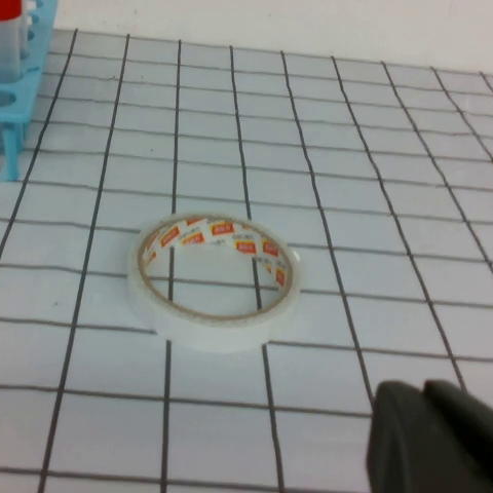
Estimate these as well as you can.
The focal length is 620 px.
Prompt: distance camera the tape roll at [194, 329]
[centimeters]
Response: 32.2 centimeters

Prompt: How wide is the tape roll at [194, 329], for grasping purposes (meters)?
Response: 0.097 meters

